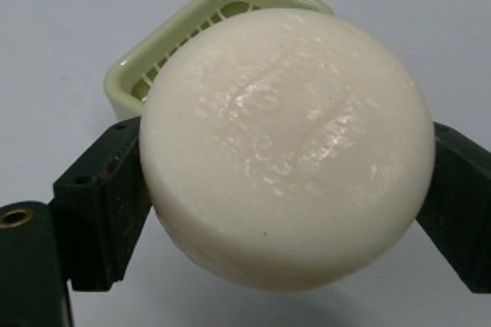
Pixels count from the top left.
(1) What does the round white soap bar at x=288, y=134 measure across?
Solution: Probably around 60 millimetres.
